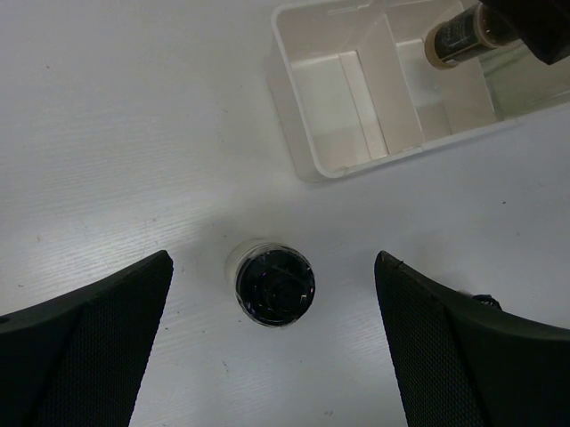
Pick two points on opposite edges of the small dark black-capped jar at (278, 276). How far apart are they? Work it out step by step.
Actual size: about 5.6 cm
Edges: (237, 298), (308, 262)
Size in the image = sqrt((308 - 237)^2 + (298 - 262)^2) = 80 px
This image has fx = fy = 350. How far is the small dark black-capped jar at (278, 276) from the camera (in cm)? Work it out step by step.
Distance from the camera = focal length * actual size / size in the image = 350 * 5.6 / 80 = 24.5 cm
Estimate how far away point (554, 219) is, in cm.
43.7
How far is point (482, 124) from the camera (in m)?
0.358
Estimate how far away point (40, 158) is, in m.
0.313
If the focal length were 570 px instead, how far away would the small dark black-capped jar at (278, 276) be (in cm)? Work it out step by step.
Distance from the camera = focal length * actual size / size in the image = 570 * 5.6 / 80 = 39.9 cm
